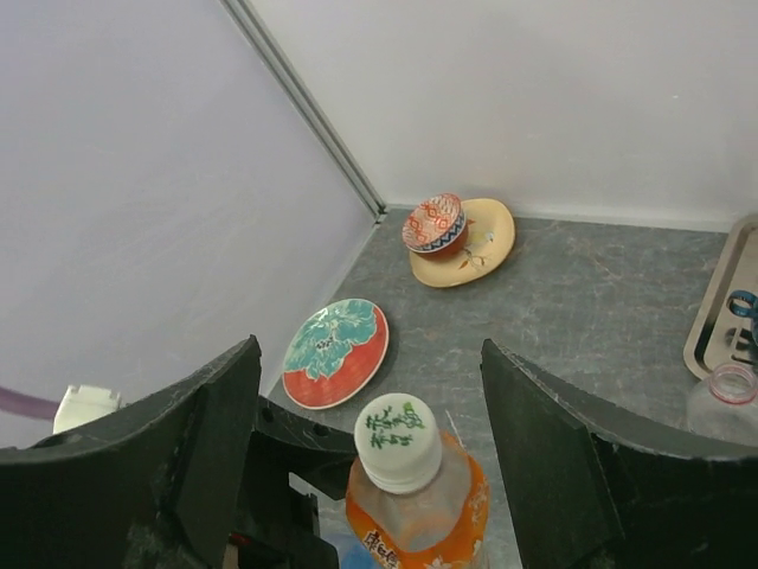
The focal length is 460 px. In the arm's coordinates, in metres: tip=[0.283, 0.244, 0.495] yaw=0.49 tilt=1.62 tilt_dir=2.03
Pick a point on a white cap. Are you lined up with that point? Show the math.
White cap: pixel (398, 441)
Going straight down, the gripper lands at: (420, 402)
Gap right in the image ≈ -0.011 m
Gap up in the image ≈ -0.012 m
Image right, in the arm's axes = (cos(yaw), sin(yaw)) = (cos(0.49), sin(0.49)) = (0.882, 0.471)
Image up, in the arm's axes = (-sin(yaw), cos(yaw)) = (-0.471, 0.882)
Move = gap right · image right + gap up · image up = -0.011 · (0.882, 0.471) + (-0.012) · (-0.471, 0.882) = (-0.004, -0.016) m
Goal = tip + move = (0.283, 0.244) + (-0.004, -0.016) = (0.279, 0.228) m
Distance to move = √((-0.004)² + (-0.016)²) = 0.016 m
Lined up (within 0.02 m)? 0.016 < 0.02, so yes
